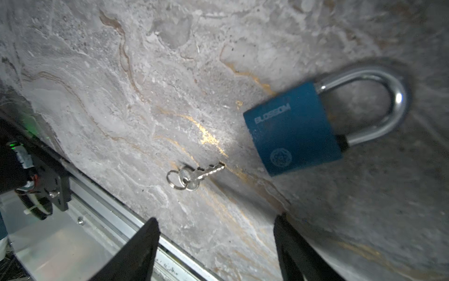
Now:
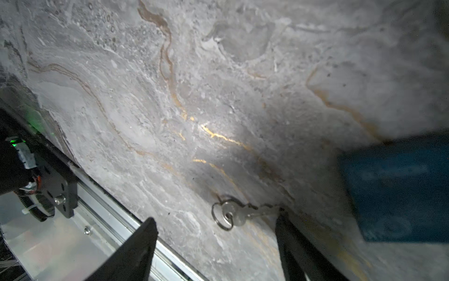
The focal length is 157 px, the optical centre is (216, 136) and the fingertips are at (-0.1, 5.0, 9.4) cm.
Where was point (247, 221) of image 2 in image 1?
[200, 184]
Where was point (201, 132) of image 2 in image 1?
[156, 112]
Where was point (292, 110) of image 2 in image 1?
[214, 81]
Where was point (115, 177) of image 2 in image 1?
[98, 165]
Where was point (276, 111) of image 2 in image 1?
[204, 84]
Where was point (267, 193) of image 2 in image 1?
[209, 155]
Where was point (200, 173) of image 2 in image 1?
[161, 148]
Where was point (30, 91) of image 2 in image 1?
[25, 99]
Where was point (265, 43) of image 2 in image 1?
[188, 31]
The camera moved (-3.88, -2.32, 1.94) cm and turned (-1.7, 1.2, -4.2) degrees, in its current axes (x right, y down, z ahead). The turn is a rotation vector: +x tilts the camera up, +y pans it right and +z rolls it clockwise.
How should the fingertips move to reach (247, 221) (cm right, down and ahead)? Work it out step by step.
Same point in image 1: (200, 184)
Lens distortion: small
With the camera's turn undone = (200, 184) rotated by (1.7, -1.2, 4.2) degrees = (194, 178)
Shift in x = 194 - 247 = -53 px
Pixels from centre = 194 - 216 = -22 px
Depth = (focal length * move right - pixels from centre * move ahead) / shift = (157 * (-3.88) - (-22) * 1.94) / (-53) = (-609.16 - (-42.68)) / (-53) = -566.48 / (-53) = 10.7 cm
Right of the camera: about 2.1 cm
Down from the camera: about 5.4 cm
Offset = (right, down, depth) - fingertips = (2.1, 5.4, 10.7) - (-0.1, 5.0, 9.4) = (2.2, 0.4, 1.3) cm
If I closed now, would that point be between the fingertips? maybe
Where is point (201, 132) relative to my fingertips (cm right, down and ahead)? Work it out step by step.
Same point in image 1: (156, 112)
Lens distortion: small
With the camera's turn undone = (156, 112) rotated by (1.7, -1.2, 4.2) degrees = (154, 102)
Shift in x = 154 - 201 = -47 px
Pixels from centre = 154 - 216 = -62 px
Depth = (focal length * move right - pixels from centre * move ahead) / shift = (157 * (-3.88) - (-62) * 1.94) / (-47) = (-609.16 - (-120.28)) / (-47) = -488.88 / (-47) = 10.4 cm
Right of the camera = (x - centre x) * depth / focal length = (201 - 216) * 10.4 / 157 = -1.0 cm
Down from the camera = (y - centre y) * depth / focal length = (132 - 136) * 10.4 / 157 = -0.3 cm
Offset = (right, down, depth) - fingertips = (-1.0, -0.3, 10.4) - (-0.1, 5.0, 9.4) = (-0.9, -5.3, 1.0) cm
If I closed now, would that point be between the fingertips? no
